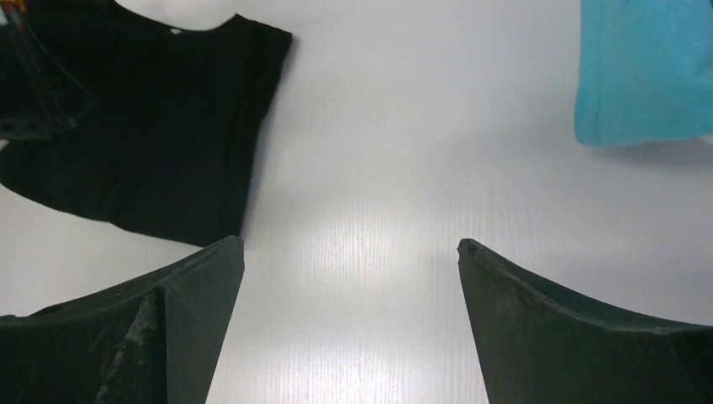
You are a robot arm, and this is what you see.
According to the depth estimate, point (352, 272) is 319 mm from the camera.
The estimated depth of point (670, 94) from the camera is 166 mm.
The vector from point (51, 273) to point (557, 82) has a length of 590 mm.
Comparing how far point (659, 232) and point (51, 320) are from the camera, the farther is point (659, 232).
